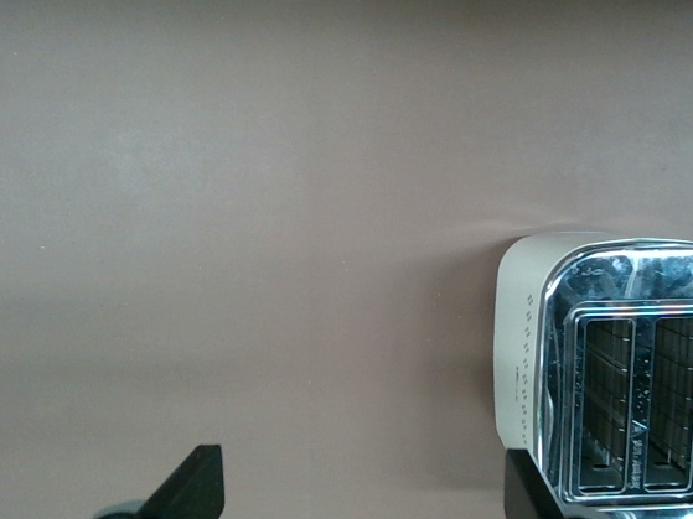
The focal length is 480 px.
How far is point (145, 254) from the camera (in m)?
0.515
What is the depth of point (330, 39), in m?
0.488
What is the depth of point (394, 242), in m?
0.520
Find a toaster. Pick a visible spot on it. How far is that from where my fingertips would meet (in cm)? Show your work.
Where the fingertips would meet: pixel (368, 459), depth ≈ 16.4 cm
Toaster: pixel (615, 335), depth ≈ 37.1 cm
Forward = object depth − fingertip depth = 37.1 − 16.4 = 20.7 cm
Right of the fingertips ≈ 17.8 cm
Down from the fingertips ≈ -2.0 cm
Total distance = √(forward² + right² + down²) = √(20.7² + 17.8² + (-2.0)²) = 27.4 cm
